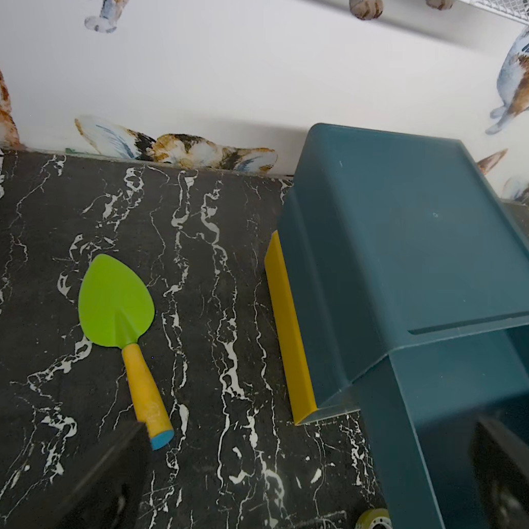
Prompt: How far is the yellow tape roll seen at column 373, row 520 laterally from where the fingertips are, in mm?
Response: 60 mm to the right

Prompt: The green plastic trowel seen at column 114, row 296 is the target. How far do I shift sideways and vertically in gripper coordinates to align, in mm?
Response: 222 mm to the left and 134 mm down

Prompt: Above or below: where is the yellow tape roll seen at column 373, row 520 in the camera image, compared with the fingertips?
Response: below

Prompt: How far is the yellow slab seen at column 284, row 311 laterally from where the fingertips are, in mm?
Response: 33 mm to the left

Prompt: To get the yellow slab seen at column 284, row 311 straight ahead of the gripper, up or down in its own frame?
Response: down

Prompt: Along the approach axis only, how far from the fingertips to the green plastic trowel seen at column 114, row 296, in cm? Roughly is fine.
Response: approx. 26 cm

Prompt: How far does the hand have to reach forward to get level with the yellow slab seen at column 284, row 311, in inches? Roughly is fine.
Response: approx. 10 in

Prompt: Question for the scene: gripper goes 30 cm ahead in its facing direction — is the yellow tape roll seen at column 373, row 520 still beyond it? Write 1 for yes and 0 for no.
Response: 0

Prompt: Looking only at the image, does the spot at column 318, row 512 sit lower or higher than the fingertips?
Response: lower

